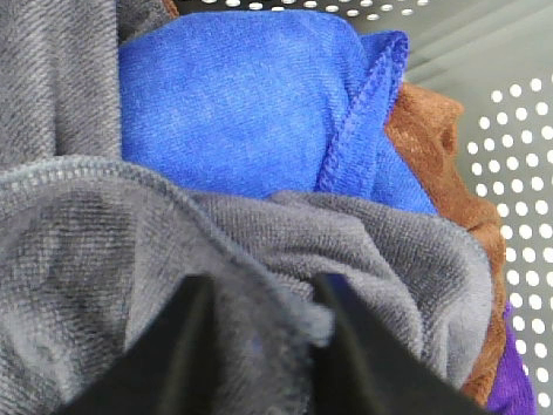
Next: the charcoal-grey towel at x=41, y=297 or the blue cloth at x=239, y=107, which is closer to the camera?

Closer: the charcoal-grey towel

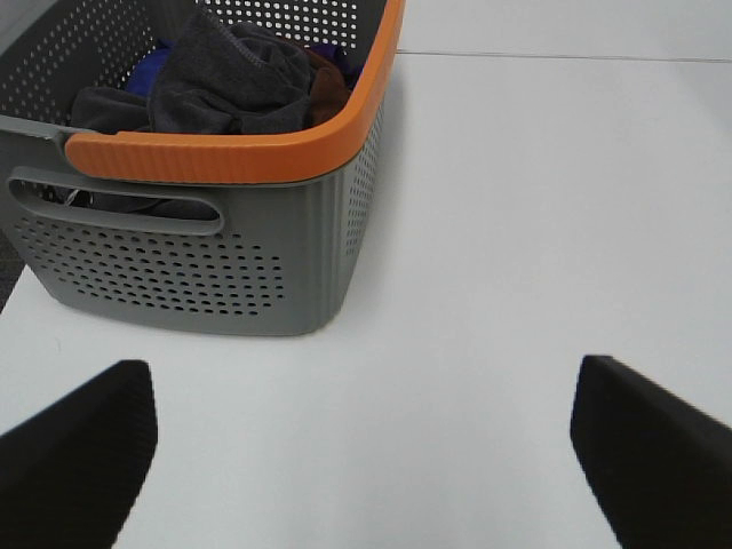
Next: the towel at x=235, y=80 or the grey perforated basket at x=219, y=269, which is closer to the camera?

Closer: the grey perforated basket

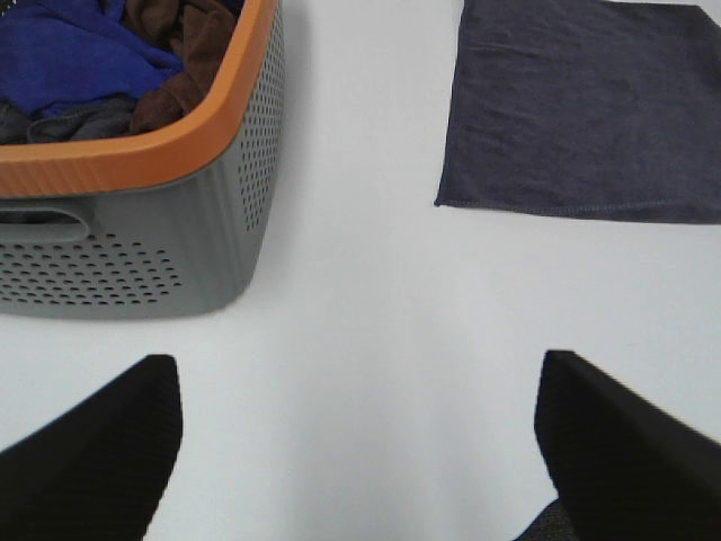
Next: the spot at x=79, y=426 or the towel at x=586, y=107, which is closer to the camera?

Closer: the spot at x=79, y=426

